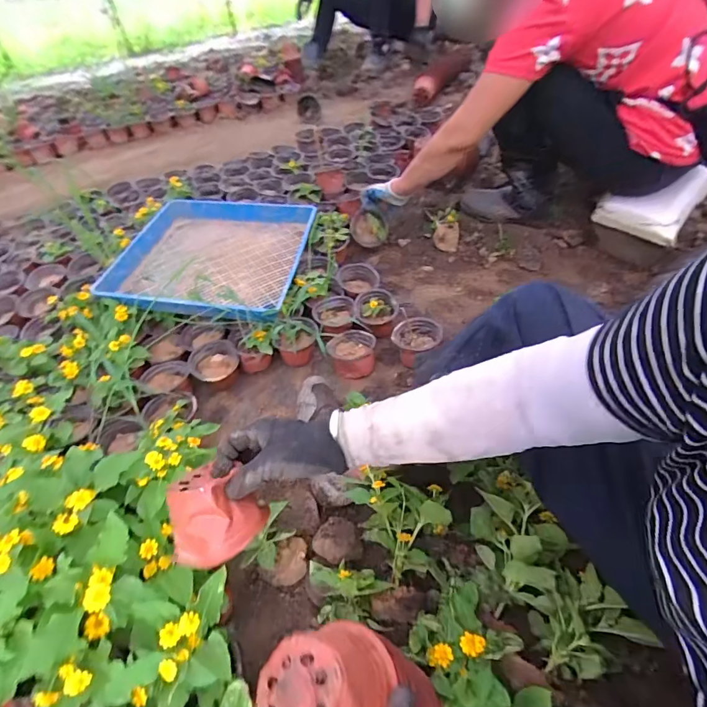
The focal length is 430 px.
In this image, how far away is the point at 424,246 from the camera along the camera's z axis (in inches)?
45.29

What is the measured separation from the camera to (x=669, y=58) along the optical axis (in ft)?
2.509

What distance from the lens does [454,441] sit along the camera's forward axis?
0.410 meters

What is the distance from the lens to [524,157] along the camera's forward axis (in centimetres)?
99.8

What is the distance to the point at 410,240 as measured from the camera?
3.839ft

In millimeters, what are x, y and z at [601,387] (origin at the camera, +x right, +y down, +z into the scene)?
(178, 24, 306)

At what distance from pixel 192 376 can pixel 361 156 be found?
0.936 meters

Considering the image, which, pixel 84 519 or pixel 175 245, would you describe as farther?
pixel 175 245

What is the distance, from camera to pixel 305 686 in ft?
0.992

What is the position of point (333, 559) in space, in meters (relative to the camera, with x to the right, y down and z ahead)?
(-0.029, 0.302, 0.627)

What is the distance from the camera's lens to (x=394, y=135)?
155.9 cm

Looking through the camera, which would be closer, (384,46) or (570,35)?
(570,35)

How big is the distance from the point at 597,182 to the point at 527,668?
1.050m

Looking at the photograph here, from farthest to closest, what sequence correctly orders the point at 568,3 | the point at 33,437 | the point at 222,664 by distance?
the point at 568,3 → the point at 33,437 → the point at 222,664

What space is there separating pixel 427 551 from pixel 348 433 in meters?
0.304

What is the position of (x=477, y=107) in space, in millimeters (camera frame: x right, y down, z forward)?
(244, -483, 840)

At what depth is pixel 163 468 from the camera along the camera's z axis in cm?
57.4

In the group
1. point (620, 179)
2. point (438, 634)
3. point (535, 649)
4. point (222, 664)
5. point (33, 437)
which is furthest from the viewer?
point (620, 179)

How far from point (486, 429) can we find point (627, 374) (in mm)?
138

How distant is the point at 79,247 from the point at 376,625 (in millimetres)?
1231

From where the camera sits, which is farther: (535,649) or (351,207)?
(351,207)

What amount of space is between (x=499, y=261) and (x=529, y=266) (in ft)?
0.243

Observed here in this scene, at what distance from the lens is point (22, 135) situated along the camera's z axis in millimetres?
2005
